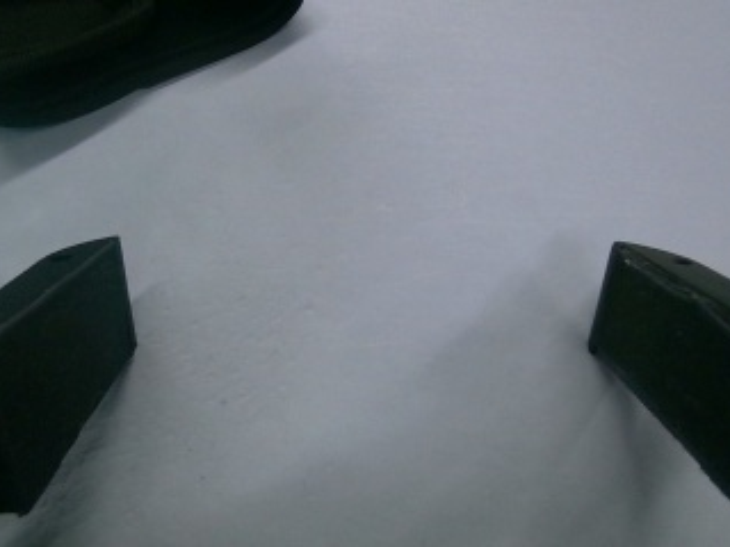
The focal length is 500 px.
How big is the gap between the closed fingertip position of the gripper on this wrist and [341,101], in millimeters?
48

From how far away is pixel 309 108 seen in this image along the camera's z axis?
0.123 meters

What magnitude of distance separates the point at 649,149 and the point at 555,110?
0.080 ft

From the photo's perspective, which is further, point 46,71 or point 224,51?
point 224,51

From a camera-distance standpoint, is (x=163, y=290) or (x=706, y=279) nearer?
(x=706, y=279)

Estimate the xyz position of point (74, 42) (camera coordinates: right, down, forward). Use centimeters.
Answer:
(-6.3, -5.0, 10.2)

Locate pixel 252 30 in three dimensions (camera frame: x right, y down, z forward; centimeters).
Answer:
(-3.0, -6.4, 12.9)

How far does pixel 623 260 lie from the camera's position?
0.082 meters

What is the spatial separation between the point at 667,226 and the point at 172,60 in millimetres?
125

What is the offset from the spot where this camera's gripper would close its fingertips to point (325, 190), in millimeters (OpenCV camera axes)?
(-11, -21, 2)

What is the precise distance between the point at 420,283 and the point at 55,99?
9.3 centimetres

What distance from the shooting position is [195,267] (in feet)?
0.338

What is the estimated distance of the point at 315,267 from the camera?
0.106 meters

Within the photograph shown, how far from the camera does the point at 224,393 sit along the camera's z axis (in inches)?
3.67

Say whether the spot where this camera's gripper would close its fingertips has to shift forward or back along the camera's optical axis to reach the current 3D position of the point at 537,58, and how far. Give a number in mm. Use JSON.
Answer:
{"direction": "forward", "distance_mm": 25}

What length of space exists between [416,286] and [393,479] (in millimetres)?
39

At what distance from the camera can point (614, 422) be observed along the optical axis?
3.87 inches

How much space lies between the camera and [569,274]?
111 millimetres

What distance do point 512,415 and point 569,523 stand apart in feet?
0.066

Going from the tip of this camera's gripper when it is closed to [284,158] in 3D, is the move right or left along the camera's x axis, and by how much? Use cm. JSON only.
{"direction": "left", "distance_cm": 2.1}

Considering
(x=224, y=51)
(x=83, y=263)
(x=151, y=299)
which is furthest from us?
(x=224, y=51)

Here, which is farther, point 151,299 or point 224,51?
point 224,51

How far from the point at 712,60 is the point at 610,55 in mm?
28

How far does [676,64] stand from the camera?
139 millimetres

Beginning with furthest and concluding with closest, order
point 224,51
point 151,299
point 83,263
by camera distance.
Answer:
point 224,51, point 151,299, point 83,263

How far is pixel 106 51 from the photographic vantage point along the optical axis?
110 mm

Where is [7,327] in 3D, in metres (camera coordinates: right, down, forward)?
(-0.044, 0.007, 0.057)
